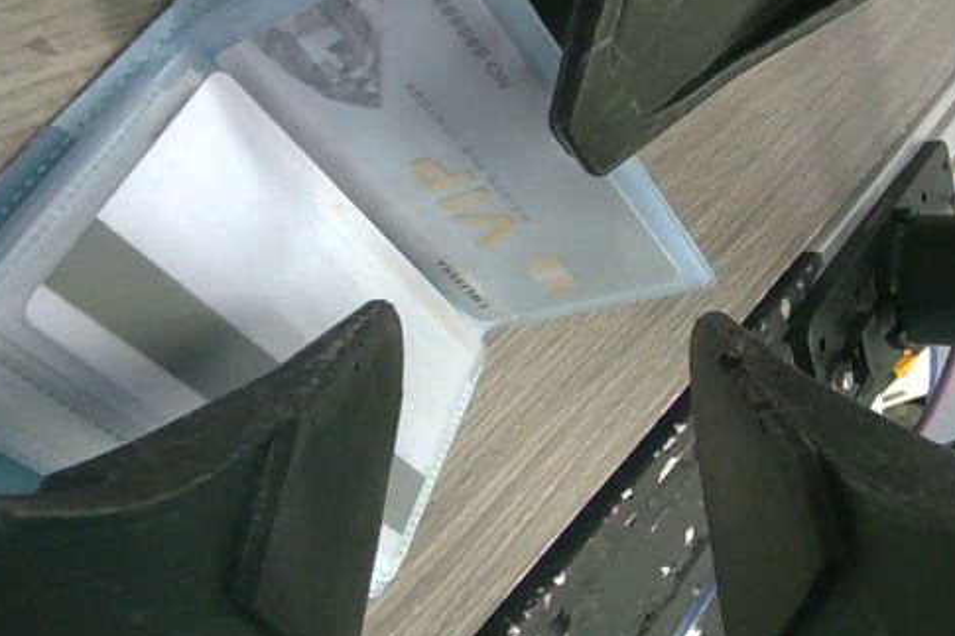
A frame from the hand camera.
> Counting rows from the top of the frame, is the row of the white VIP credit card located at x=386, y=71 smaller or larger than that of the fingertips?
Smaller.
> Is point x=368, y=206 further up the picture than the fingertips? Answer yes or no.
Yes.
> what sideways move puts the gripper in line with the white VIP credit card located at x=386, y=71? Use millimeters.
26 mm left.
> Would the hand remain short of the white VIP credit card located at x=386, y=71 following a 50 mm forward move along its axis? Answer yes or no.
No.
